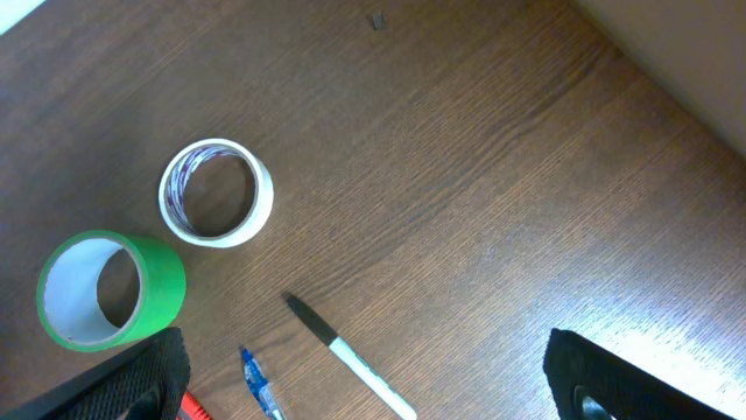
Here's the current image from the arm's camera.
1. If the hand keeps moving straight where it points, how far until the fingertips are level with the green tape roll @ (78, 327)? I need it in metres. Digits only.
0.154
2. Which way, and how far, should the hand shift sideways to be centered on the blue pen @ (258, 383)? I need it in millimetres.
left: 90
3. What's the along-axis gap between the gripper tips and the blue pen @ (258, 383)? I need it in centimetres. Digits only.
14.3
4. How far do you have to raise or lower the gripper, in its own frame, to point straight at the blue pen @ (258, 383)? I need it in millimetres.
down: 180
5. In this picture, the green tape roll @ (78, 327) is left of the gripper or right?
left
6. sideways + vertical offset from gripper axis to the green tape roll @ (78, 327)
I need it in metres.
left: 0.228 and down: 0.134
